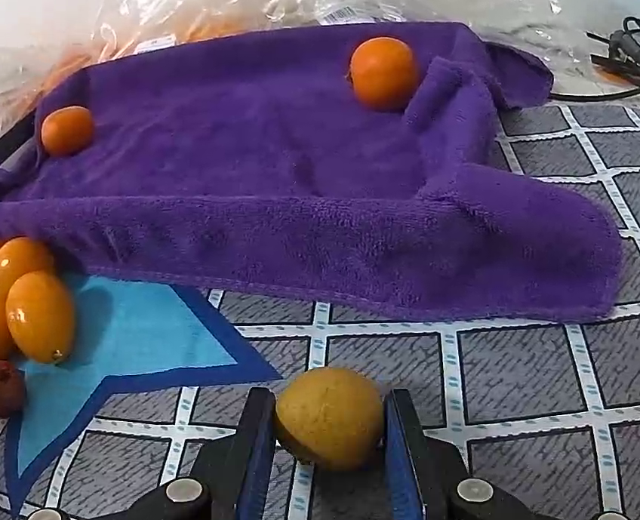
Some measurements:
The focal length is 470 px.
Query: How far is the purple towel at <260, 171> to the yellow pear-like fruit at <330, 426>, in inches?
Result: It comes to 5.9 inches.
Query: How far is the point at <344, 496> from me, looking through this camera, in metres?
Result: That's 0.111 metres.
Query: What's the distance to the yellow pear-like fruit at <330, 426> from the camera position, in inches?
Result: 4.1 inches or so.
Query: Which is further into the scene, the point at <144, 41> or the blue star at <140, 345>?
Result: That's the point at <144, 41>.
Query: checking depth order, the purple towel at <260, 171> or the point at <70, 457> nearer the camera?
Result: The point at <70, 457>, by the look of it.
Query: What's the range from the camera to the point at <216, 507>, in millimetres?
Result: It's about 72 millimetres away.
